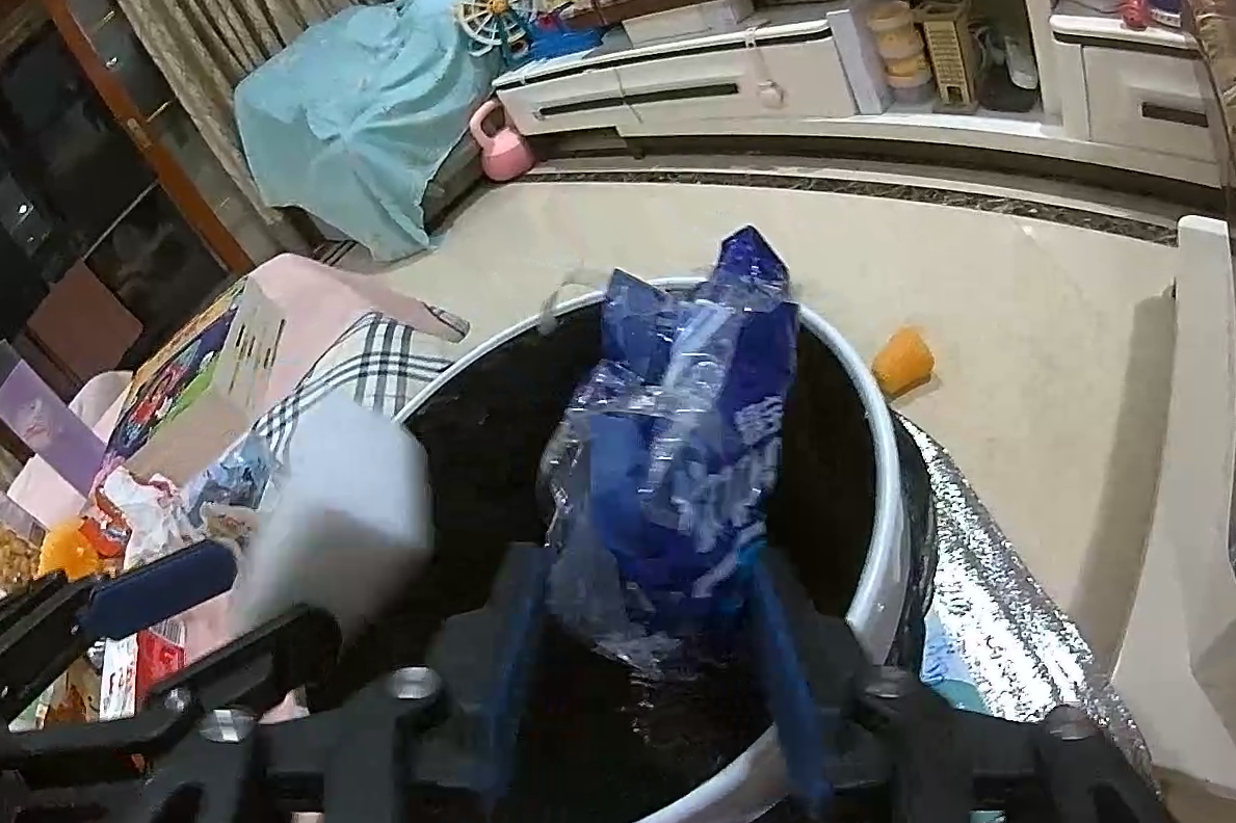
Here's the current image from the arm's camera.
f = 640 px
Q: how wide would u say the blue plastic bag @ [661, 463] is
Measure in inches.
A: About 1.7 inches.
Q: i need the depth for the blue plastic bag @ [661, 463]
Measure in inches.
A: About 4.4 inches.
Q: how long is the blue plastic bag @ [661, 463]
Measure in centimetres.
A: About 8.2 centimetres.
